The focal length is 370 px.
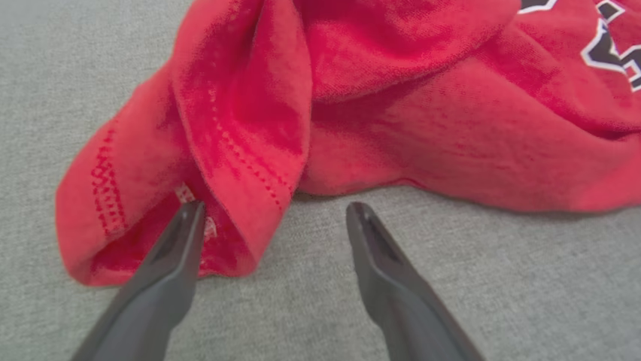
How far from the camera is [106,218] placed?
97mm

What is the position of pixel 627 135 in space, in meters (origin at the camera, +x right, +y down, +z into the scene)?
(0.121, -0.018, 0.153)

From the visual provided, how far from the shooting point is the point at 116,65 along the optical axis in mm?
181

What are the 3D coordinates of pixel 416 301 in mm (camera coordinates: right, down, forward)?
(19, 24, 73)

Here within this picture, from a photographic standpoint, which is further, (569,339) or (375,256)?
(569,339)

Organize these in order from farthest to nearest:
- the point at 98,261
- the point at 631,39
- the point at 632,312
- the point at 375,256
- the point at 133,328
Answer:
the point at 631,39 > the point at 632,312 > the point at 98,261 > the point at 375,256 > the point at 133,328

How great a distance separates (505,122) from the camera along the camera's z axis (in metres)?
0.12

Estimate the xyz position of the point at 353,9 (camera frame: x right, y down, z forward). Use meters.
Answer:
(0.008, -0.044, 0.096)

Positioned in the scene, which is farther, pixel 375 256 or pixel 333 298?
pixel 333 298

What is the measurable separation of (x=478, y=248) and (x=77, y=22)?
24.6 cm

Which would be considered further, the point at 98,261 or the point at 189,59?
the point at 98,261

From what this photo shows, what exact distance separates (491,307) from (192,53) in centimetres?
12.0

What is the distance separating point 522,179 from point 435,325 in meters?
0.09

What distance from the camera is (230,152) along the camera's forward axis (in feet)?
0.31

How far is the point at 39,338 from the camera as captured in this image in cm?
10.4

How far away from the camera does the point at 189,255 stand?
0.08m

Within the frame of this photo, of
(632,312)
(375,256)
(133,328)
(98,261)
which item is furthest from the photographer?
(632,312)

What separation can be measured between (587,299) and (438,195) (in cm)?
6.0

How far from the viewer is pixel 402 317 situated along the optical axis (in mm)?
72

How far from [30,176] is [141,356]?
118mm

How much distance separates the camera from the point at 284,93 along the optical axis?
0.313 feet

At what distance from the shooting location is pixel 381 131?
0.12m

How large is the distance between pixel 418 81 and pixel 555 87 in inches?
2.50
